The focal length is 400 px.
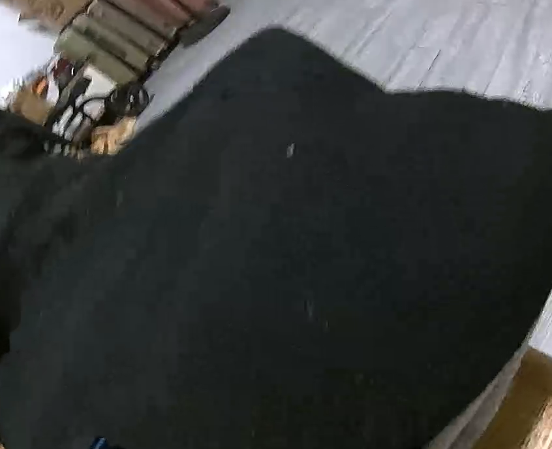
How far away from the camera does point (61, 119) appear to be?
2040 mm

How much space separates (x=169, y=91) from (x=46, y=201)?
1.941m

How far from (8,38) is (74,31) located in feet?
1.716

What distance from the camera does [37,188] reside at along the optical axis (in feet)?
0.986

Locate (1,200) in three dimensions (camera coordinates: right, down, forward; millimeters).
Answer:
(-243, -36, 304)

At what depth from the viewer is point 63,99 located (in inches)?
79.69

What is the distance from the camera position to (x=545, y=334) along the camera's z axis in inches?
18.46

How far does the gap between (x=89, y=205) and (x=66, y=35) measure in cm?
254.4

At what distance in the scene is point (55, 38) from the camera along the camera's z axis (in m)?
2.340

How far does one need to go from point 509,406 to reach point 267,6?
2.255 meters

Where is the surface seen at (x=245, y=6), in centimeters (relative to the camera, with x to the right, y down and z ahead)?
(-15.0, -135.3, 220.8)

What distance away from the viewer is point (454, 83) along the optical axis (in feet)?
2.943

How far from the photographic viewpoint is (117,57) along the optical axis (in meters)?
2.338

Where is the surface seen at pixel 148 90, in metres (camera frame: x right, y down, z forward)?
(-0.756, -0.865, 2.335)

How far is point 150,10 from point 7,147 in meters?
2.461

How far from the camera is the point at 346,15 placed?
1423 millimetres

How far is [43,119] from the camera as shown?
6.615 ft

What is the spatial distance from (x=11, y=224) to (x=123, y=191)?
12.6cm
